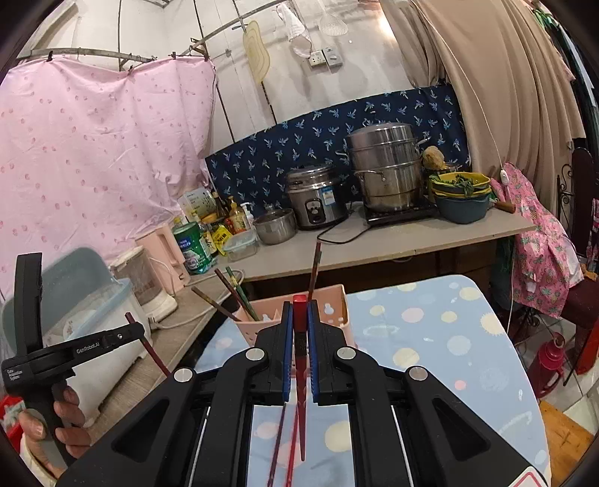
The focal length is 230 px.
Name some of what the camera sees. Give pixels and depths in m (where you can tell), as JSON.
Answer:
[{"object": "holder", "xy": [333, 307], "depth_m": 0.395}, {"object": "bright red chopstick", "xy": [300, 393]}]

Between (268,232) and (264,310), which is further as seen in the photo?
(268,232)

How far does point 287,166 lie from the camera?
3.872 ft

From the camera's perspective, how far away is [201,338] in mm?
584

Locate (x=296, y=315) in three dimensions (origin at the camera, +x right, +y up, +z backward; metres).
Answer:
(-0.002, -0.031, -0.112)

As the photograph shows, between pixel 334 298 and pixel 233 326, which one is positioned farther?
pixel 233 326

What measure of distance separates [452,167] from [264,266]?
0.860 meters

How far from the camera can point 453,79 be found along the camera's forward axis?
2.230 ft

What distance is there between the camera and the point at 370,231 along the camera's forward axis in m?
0.827

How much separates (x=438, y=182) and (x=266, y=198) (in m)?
0.939

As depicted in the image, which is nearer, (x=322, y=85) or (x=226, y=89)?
(x=322, y=85)

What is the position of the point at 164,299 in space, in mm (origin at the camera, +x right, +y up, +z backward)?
(-447, -157, -654)

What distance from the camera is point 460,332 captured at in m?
0.342

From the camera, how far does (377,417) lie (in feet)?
0.151

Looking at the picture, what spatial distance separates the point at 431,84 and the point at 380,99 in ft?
1.046

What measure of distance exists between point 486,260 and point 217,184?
4.783 feet

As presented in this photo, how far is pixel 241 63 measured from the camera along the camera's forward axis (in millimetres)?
1021

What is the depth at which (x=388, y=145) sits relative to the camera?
2.273 feet
